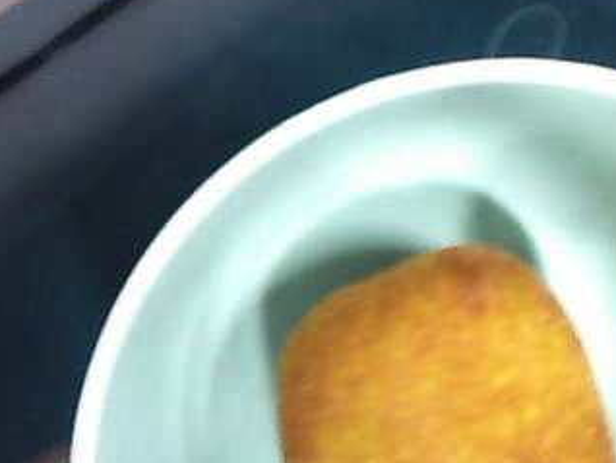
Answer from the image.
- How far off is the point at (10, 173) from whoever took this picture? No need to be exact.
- ~0.19 m.
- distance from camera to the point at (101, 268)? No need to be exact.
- ~0.19 m.
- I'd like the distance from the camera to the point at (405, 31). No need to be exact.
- ~0.18 m.
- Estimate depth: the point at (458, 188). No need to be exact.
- ~0.18 m.
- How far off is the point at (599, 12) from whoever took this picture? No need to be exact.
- ~0.18 m.
